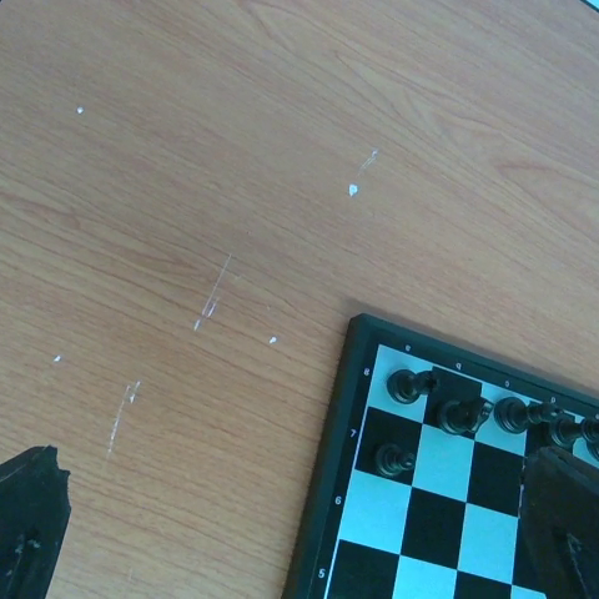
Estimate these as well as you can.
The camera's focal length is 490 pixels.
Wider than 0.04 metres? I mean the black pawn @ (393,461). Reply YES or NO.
NO
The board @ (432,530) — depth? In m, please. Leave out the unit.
0.237
